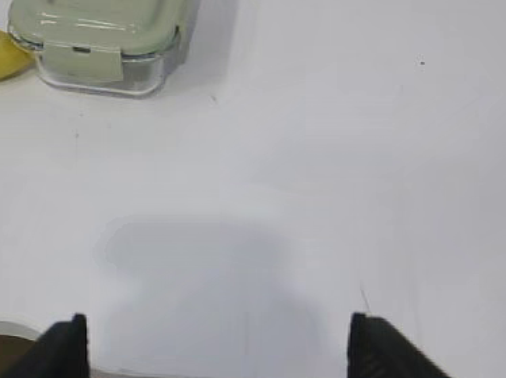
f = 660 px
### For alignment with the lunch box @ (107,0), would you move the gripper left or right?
left

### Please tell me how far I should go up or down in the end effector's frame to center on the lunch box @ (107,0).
up 2.9 centimeters

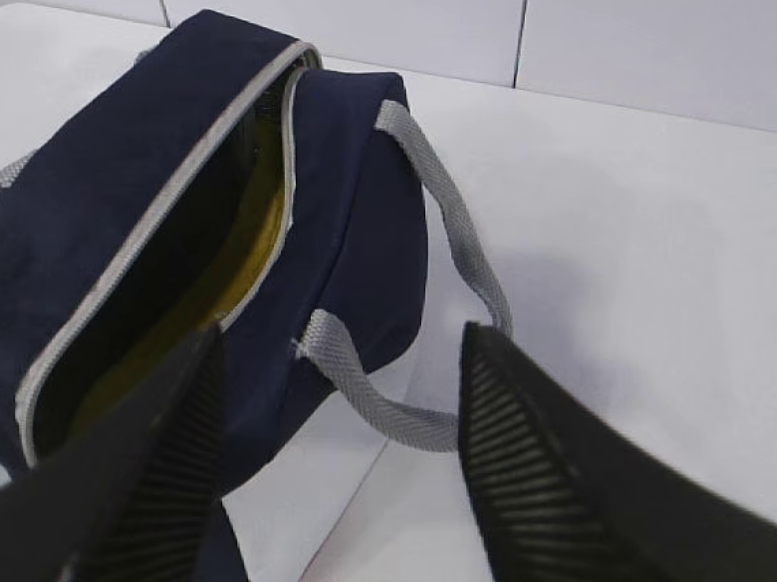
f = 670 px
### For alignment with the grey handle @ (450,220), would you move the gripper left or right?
right

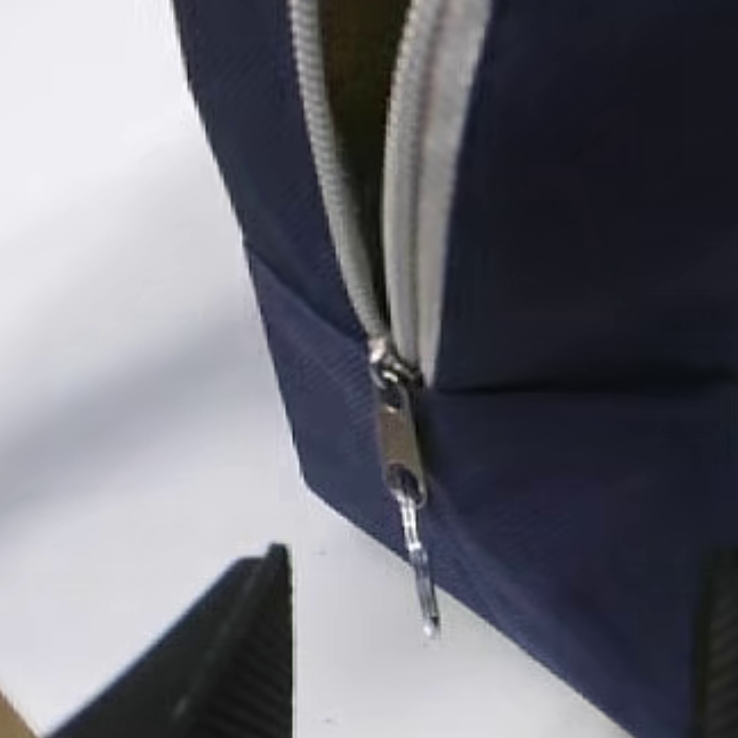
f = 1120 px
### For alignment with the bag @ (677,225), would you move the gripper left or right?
right

